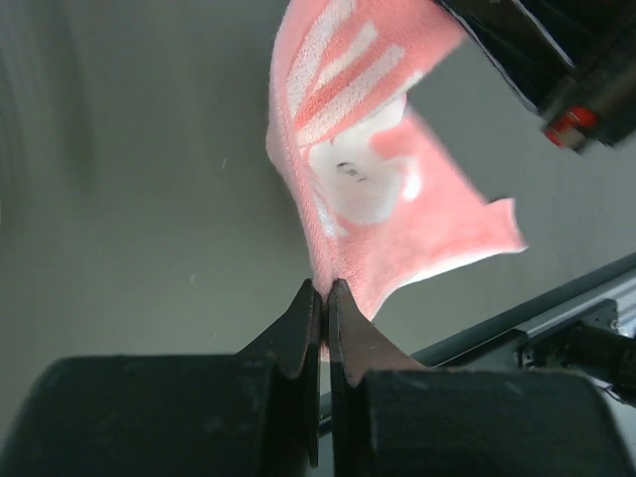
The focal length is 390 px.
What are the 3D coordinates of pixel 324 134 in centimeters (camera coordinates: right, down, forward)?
(0.1, -5.6, 20.9)

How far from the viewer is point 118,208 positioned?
0.907 feet

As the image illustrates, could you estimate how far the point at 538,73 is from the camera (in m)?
0.15

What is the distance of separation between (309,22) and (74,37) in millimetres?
190

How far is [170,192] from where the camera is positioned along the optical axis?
0.29 meters

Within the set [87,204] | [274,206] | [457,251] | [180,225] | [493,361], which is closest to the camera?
[87,204]

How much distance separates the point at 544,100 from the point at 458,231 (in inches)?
9.99

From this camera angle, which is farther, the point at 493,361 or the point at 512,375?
the point at 493,361

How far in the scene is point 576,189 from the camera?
1.634 feet

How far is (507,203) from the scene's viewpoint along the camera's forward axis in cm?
42.5

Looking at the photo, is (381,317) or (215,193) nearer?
(215,193)

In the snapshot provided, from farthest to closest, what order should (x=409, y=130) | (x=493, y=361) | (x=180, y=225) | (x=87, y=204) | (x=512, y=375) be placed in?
(x=493, y=361)
(x=409, y=130)
(x=180, y=225)
(x=87, y=204)
(x=512, y=375)

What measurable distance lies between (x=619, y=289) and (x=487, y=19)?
1.901ft

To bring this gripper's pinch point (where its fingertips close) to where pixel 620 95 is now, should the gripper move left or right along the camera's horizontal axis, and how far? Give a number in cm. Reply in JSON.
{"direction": "right", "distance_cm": 9.5}

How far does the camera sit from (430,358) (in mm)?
422

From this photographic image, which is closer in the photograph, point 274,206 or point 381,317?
point 274,206

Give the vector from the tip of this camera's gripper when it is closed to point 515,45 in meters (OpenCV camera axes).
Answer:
(0.074, -0.095, 0.000)

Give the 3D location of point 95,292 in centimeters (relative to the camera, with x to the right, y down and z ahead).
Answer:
(-16.3, 3.8, 27.6)

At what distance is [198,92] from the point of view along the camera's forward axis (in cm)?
29.1

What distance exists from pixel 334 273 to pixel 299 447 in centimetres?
7.4

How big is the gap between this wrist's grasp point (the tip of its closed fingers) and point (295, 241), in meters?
0.19

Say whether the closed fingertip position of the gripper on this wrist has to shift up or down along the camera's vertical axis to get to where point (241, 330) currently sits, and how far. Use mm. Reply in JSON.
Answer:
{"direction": "down", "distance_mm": 57}

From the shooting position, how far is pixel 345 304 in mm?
113

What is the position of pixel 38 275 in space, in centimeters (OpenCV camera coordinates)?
(-19.3, 2.5, 26.0)

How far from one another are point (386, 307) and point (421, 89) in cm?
21.6

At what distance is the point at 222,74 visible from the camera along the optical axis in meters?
0.30

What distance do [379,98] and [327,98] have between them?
29 mm
